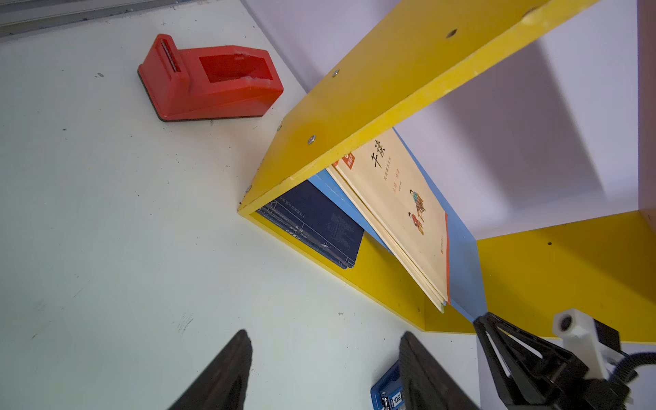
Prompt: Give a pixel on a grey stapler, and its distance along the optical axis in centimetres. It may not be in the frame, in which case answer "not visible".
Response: not visible

